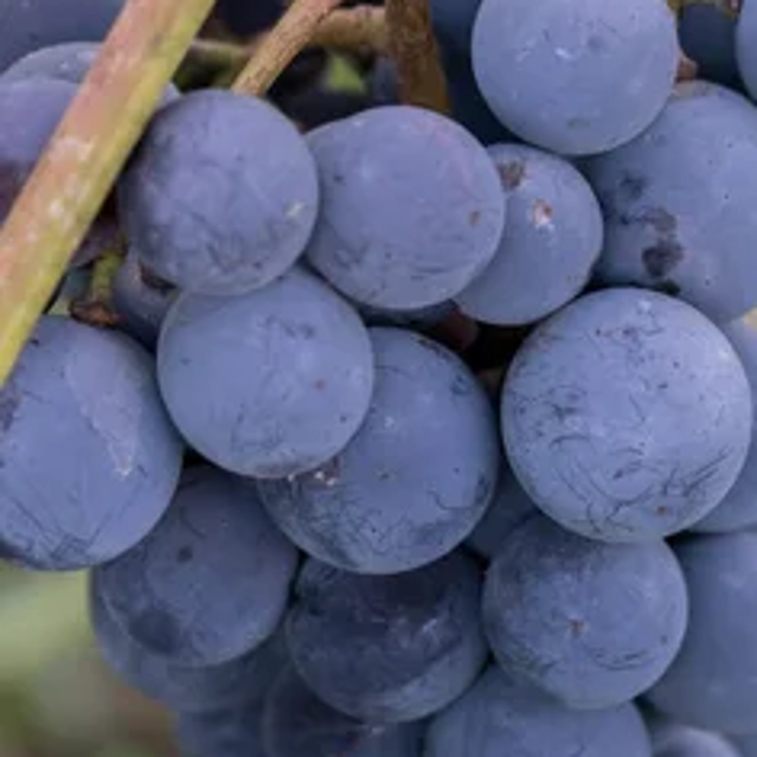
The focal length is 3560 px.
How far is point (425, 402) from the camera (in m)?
0.225
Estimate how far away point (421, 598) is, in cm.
24.3
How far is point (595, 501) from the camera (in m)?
0.223
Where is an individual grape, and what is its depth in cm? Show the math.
Position in the image: (627, 415)
Endpoints: (620, 290), (633, 540)
Apparent span = sqrt((633 - 620)^2 + (540 - 290)^2) = 250 px
Real span: about 1.6 cm
Distance from the camera = focal length * real span / apparent span = 3560 * 1.6 / 250 = 22.8 cm
